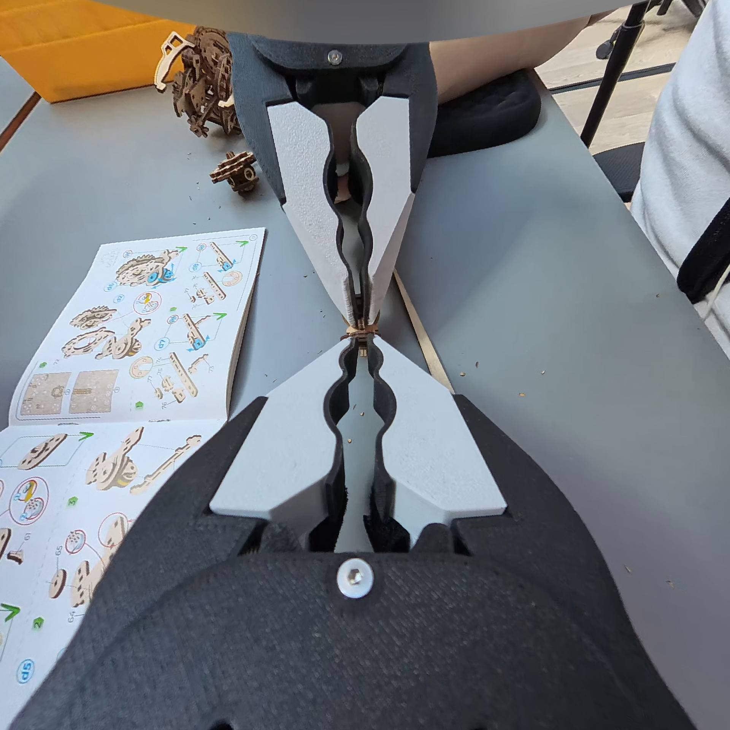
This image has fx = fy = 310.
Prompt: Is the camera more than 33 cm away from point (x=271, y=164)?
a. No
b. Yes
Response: a. No

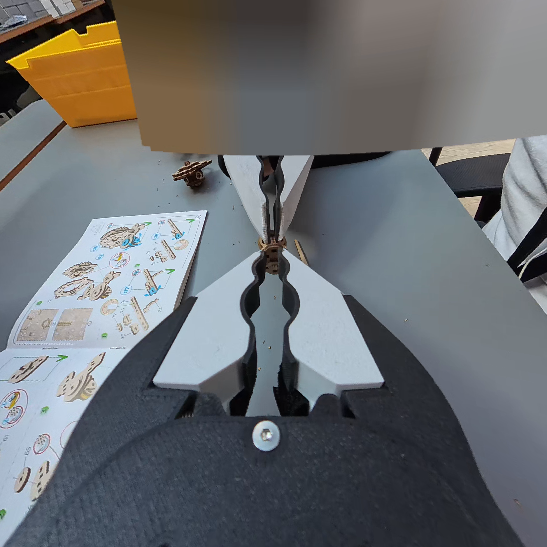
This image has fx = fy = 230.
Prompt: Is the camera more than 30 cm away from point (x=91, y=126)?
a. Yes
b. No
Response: a. Yes

